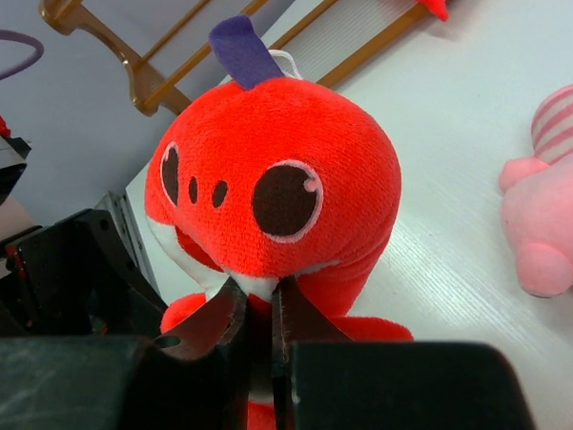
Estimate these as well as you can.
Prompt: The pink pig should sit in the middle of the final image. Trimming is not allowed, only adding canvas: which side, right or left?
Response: right

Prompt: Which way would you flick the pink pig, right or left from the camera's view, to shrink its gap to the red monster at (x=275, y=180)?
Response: left

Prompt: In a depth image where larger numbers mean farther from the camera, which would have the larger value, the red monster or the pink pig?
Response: the pink pig

